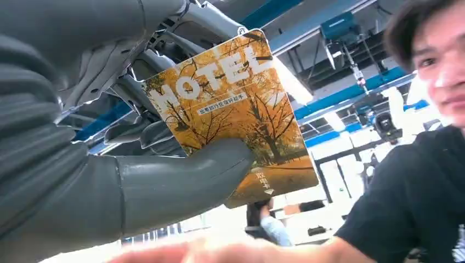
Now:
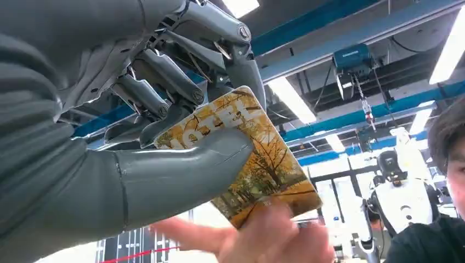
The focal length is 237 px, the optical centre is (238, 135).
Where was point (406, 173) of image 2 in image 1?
[401, 131]
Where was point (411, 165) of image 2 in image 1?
[406, 122]
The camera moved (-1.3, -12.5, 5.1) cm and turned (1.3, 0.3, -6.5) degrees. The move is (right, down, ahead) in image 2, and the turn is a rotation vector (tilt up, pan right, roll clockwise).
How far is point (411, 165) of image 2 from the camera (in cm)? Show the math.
Same point in image 1: (406, 122)
Lens distortion: small
Without the rotation = (406, 122) rotated by (-1.3, -0.3, 6.5) degrees = (404, 146)
Disparity in y = 146 - 165 = -19 px
Pixels from centre = 146 - 135 = 11 px
Depth = (focal length * move down - pixels from centre * move ahead) / disparity = (237 * (-12.5) - 11 * 5.1) / (-19) = (-2962.5 - 56.1) / (-19) = -3018.6 / (-19) = 158.9 cm
